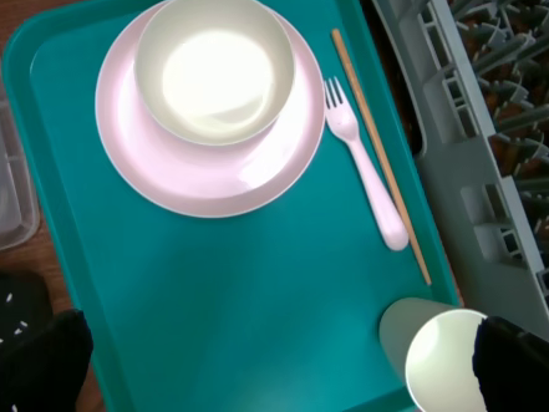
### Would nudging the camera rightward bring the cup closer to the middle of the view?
yes

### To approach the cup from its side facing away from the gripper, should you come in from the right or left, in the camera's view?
right

